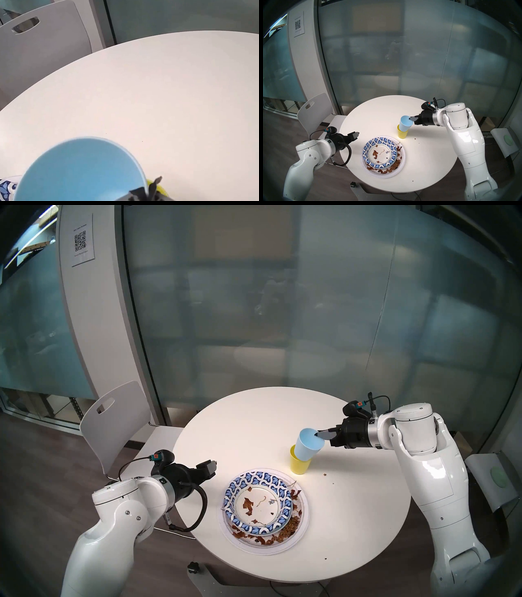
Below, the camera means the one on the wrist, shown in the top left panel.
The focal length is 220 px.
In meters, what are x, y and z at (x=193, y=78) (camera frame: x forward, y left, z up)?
(0.463, -0.132, 0.049)

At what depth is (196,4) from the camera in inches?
30.73

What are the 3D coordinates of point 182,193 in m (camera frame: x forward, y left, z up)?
(0.276, -0.069, -0.121)

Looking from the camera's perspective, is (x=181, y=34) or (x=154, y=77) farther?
(x=181, y=34)

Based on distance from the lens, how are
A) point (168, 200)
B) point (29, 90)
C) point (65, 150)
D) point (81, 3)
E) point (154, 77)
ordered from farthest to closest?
point (81, 3), point (29, 90), point (154, 77), point (65, 150), point (168, 200)

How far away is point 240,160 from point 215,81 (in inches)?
7.74

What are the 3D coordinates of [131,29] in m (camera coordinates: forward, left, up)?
(1.152, -0.007, 0.357)

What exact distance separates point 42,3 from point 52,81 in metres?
1.658

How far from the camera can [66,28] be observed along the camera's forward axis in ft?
3.401

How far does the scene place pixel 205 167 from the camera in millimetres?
299

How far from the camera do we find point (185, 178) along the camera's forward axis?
0.293 meters

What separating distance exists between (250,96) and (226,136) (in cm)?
11.1

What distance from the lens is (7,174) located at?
14.50 inches

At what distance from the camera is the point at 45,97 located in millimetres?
525

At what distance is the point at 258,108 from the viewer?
36.1 cm

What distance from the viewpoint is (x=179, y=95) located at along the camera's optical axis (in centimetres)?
43.2

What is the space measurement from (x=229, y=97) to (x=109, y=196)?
31.4cm

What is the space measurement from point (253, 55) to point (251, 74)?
0.077 metres

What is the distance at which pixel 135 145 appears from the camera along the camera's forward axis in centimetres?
35.9

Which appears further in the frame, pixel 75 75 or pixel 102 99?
pixel 75 75

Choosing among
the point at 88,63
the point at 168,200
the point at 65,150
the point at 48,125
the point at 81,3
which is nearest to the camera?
the point at 168,200

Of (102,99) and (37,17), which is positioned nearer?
(102,99)

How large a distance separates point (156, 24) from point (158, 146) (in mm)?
765
